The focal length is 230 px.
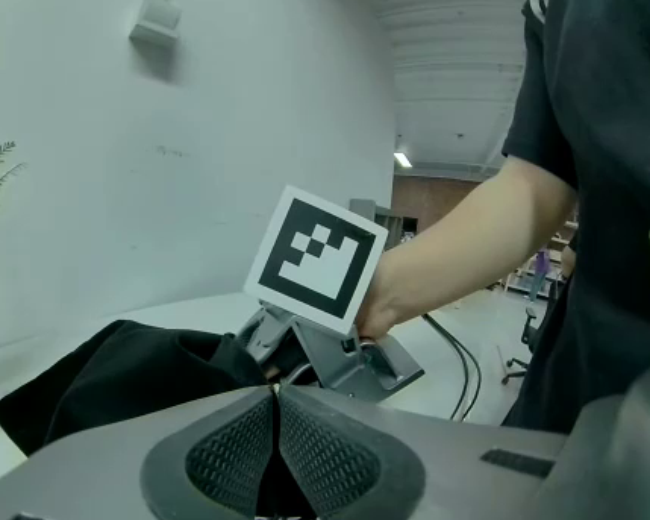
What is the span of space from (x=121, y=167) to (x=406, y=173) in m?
6.099

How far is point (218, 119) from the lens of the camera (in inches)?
18.51

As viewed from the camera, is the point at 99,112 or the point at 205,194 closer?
the point at 99,112

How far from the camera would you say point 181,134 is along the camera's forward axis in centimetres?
39.4

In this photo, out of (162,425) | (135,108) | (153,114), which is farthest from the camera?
(153,114)

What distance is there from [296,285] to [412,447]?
0.297ft

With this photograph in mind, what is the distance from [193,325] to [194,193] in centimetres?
29.5

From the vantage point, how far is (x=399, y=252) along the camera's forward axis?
0.163 meters

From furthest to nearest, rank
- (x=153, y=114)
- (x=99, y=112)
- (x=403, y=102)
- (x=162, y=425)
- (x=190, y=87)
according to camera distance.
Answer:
(x=403, y=102)
(x=190, y=87)
(x=153, y=114)
(x=99, y=112)
(x=162, y=425)

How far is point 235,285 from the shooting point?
60.0 cm

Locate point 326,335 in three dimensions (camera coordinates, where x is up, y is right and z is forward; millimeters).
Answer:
(-44, 2, 129)

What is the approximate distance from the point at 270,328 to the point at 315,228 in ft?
0.225

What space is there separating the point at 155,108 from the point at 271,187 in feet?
1.293

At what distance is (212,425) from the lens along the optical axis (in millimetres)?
62

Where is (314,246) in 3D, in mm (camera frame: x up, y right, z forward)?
(8, -6, 127)

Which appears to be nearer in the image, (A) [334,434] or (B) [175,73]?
(A) [334,434]

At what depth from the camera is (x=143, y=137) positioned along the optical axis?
323mm

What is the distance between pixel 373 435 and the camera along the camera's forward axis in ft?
0.209

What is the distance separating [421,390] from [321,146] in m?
0.910

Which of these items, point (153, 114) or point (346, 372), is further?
point (153, 114)

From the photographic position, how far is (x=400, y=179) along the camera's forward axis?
5773mm

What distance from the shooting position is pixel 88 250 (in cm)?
26.5

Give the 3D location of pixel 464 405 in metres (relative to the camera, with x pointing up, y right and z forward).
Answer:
(-0.183, 0.192, 0.256)
